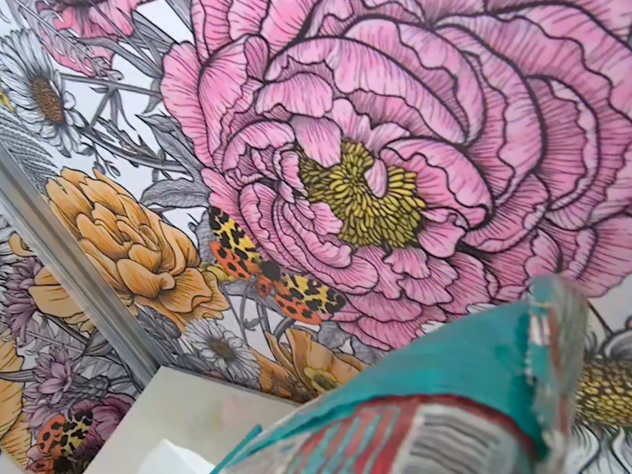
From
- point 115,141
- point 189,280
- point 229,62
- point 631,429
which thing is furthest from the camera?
point 189,280

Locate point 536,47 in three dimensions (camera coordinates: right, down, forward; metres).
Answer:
(0.105, -0.085, 0.271)

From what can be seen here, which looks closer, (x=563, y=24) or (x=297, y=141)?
(x=563, y=24)

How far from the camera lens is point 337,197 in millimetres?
390

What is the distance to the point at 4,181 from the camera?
590 mm

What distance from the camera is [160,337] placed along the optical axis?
745mm

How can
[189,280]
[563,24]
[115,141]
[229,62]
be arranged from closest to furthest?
[563,24] < [229,62] < [115,141] < [189,280]

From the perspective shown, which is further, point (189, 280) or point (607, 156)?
point (189, 280)

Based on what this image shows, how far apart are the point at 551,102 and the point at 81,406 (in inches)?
27.34

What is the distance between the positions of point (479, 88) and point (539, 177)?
61mm

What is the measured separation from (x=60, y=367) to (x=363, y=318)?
1.520ft

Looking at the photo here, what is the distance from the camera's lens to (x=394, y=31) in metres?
0.296

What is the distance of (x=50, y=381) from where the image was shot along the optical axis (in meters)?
0.659

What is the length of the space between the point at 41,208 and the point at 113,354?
0.792 ft

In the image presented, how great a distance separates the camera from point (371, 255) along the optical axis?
0.413m

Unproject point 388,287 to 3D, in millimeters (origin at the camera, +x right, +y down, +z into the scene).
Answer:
(57, 41, 428)

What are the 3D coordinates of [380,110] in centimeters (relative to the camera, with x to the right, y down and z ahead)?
(3.7, -7.2, 32.9)

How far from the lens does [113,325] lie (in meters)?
0.720

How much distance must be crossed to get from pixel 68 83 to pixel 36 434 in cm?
46.3

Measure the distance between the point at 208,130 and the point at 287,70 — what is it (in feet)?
0.320

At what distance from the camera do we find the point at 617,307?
343 mm

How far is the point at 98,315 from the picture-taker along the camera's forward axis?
70.6 centimetres

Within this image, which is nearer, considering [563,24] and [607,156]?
[563,24]
